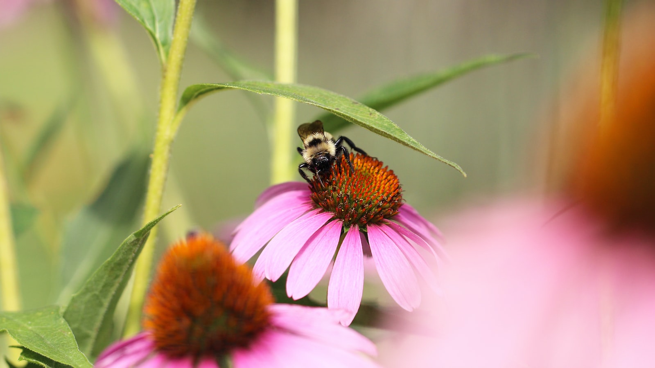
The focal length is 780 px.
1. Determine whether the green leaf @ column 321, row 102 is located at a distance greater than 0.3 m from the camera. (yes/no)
no
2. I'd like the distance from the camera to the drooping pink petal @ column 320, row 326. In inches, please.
approx. 6.9 in
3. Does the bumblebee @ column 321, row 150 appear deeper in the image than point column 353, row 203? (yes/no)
yes
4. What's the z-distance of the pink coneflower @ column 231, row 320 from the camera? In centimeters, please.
approx. 18.4 cm
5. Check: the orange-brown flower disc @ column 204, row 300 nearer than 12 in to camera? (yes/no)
yes
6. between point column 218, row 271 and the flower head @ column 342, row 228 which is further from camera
the flower head @ column 342, row 228
